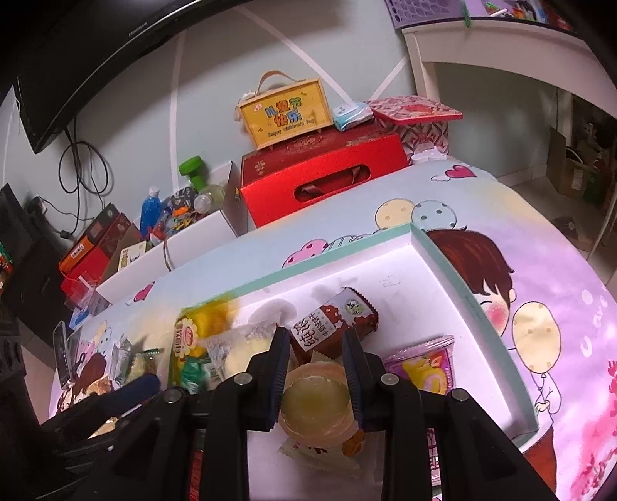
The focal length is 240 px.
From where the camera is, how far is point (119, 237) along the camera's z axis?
54.7 centimetres

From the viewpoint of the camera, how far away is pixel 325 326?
0.188m

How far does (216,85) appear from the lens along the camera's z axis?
43.5 centimetres

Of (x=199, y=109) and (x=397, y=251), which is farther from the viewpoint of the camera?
(x=199, y=109)

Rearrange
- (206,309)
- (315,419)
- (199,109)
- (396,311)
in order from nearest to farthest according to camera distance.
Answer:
(315,419), (396,311), (206,309), (199,109)

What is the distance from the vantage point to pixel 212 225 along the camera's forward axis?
38.9 cm

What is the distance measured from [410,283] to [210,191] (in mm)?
438

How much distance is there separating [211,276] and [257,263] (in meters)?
0.077

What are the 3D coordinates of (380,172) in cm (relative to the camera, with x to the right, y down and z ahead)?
(13.1, -19.3, 41.7)

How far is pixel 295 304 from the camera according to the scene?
0.803 ft

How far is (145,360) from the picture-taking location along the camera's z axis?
0.773 ft

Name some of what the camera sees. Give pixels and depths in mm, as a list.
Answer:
- yellow jelly cup (316, 401): 96 mm

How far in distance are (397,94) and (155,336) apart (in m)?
0.833

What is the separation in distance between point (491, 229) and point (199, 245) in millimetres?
456

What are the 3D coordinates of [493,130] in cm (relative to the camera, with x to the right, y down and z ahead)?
(75.4, -59.0, 63.8)

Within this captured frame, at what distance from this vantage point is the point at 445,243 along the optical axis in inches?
8.66

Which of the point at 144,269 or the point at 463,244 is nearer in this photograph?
the point at 463,244

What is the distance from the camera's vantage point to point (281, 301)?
253mm
